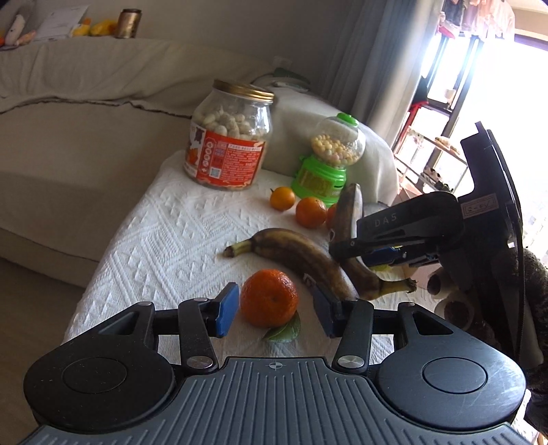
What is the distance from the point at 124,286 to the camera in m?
0.172

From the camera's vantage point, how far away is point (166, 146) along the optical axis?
0.568m

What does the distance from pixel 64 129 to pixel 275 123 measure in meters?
0.599

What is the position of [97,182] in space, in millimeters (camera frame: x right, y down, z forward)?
(-342, -83, 404)

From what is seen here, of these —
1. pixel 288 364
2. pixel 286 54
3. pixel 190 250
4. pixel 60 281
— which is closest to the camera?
pixel 288 364

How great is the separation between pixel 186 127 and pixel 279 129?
44.5 cm

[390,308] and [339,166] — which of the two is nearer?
[390,308]

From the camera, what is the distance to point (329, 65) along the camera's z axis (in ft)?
2.693

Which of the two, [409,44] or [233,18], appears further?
[233,18]

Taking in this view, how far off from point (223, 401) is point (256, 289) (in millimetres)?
131

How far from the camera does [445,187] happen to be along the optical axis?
172.1 cm

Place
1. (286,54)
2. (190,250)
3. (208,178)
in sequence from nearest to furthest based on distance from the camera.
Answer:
(190,250)
(208,178)
(286,54)

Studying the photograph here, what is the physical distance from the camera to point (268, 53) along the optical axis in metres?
0.994

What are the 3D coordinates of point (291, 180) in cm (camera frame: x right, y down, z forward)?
(2.9, -8.0, 44.2)

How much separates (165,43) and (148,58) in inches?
3.34

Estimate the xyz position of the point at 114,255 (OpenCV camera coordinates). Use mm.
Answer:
(-139, 25, 191)

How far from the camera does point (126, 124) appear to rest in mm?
604

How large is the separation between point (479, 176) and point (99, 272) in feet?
0.964

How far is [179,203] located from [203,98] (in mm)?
737

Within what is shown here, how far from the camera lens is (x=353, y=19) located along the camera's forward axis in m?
0.667

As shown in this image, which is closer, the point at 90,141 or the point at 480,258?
the point at 480,258

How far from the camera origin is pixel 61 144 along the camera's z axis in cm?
44.1

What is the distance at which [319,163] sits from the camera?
1.245 feet
